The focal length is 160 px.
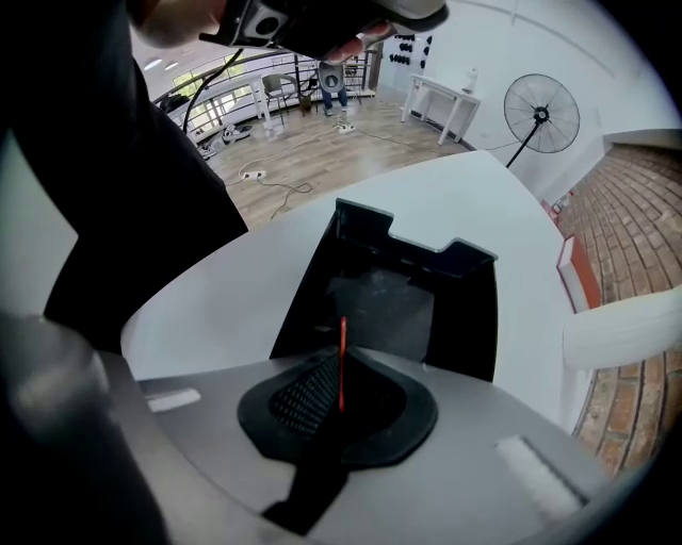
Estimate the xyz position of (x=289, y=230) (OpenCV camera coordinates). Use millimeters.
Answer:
(-51, -35, 147)

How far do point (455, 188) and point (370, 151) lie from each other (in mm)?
1654

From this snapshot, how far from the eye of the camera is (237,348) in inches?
4.21

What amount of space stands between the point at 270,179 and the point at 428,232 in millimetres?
1425

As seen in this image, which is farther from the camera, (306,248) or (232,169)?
(232,169)

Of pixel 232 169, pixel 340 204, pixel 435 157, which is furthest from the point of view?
pixel 435 157

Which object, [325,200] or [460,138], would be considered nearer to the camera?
[325,200]

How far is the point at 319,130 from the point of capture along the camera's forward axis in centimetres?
157.8

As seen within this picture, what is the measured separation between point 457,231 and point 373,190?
4.23 inches

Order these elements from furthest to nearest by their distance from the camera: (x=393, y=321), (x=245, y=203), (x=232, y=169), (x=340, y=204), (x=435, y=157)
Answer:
(x=435, y=157), (x=232, y=169), (x=245, y=203), (x=393, y=321), (x=340, y=204)

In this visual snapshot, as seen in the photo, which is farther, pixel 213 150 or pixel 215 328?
pixel 213 150

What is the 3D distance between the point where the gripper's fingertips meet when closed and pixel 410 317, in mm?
71

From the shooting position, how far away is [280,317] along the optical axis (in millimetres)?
118

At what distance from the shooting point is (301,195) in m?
1.114

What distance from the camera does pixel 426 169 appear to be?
0.198 m

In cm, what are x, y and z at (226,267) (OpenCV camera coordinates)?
(-10.9, 0.0, 13.1)

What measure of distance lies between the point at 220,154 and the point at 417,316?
2.387m

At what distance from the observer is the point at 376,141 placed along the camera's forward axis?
60.81 inches

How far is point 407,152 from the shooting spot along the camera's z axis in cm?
150.2

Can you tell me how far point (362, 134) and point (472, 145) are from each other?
179.2cm

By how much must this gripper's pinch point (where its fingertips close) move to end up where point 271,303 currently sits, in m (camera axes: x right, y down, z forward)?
(-0.051, -0.023, 0.015)

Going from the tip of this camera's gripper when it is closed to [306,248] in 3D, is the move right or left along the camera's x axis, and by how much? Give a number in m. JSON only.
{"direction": "left", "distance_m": 0.026}

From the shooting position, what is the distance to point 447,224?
0.525 ft

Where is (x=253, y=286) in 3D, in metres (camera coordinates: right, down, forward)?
(-0.077, 0.017, 0.126)

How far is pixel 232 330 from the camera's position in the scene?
0.366 ft

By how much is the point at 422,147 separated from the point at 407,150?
12.40 inches
